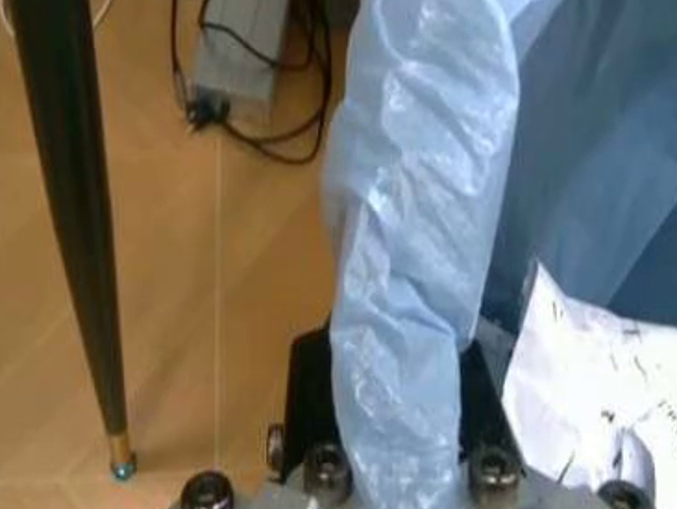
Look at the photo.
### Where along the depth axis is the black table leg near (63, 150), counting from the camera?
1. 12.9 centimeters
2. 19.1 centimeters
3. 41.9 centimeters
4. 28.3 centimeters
3. 41.9 centimeters

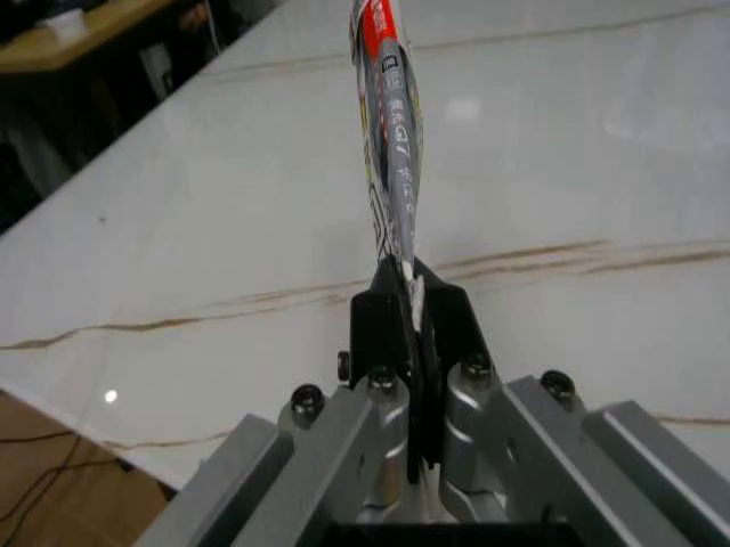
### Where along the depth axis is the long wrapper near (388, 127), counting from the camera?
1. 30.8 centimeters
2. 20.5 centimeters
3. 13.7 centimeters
3. 13.7 centimeters

